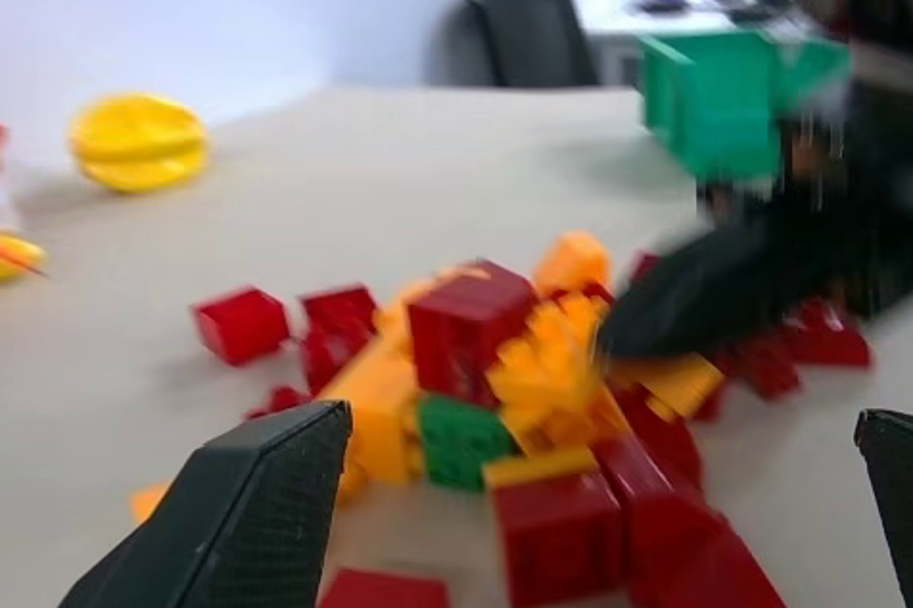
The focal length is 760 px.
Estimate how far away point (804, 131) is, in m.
0.192
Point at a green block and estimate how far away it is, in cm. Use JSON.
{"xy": [465, 438], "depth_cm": 24.4}
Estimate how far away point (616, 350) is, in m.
0.190
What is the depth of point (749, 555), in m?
0.202
